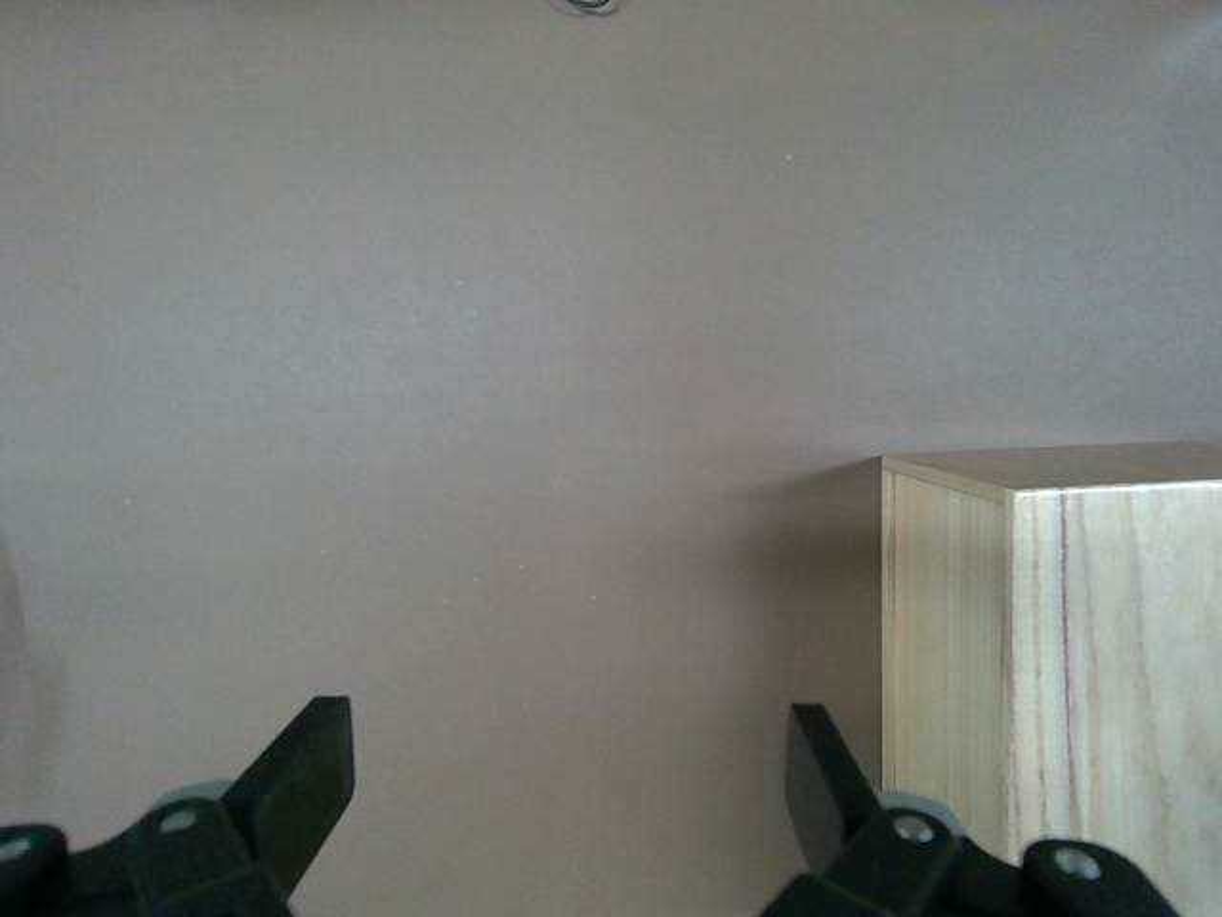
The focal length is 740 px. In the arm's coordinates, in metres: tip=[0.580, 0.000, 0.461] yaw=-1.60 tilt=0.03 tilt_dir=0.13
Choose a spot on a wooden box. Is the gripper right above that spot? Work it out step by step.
Wooden box: at (1054, 574)
Spot straight below the gripper: (608, 506)
Gap right in the picture ≈ 0.258 m
Gap up in the picture ≈ -0.018 m
Picture right, in the arm's axes = (cos(yaw), sin(yaw)) = (cos(-1.60), sin(-1.60)) = (-0.029, -1.000)
Picture up, in the arm's axes = (-sin(yaw), cos(yaw)) = (1.000, -0.029)
Move = gap right · picture right + gap up · picture up = 0.258 · (-0.029, -1.000) + (-0.018) · (1.000, -0.029) = (-0.025, -0.257) m
Target = tip + move = (0.580, 0.000) + (-0.025, -0.257) = (0.555, -0.257) m
Distance to move = √((-0.025)² + (-0.257)²) = 0.258 m
Lined up (within 0.02 m)? 0.258 ≥ 0.02, so no
